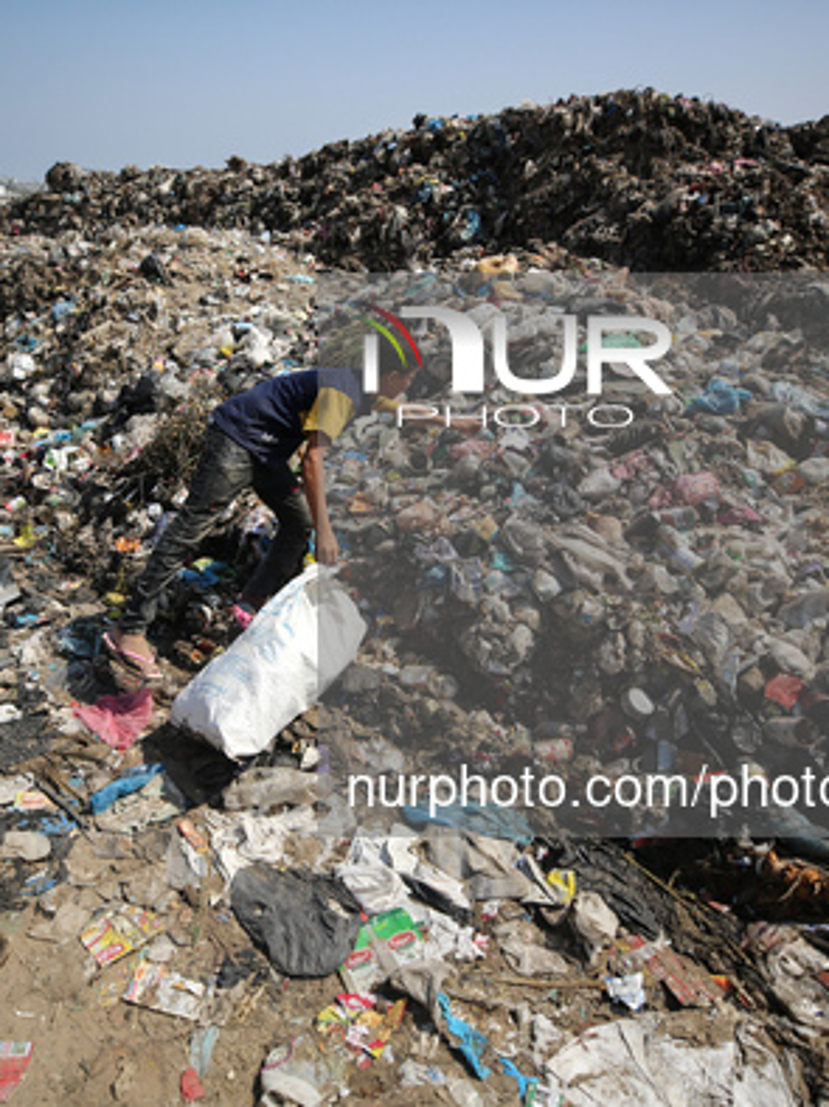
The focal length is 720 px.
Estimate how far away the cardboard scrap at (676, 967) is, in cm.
212.7
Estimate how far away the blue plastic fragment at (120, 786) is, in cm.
259.0
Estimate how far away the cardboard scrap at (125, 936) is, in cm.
212.9
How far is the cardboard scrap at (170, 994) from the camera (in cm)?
198.3
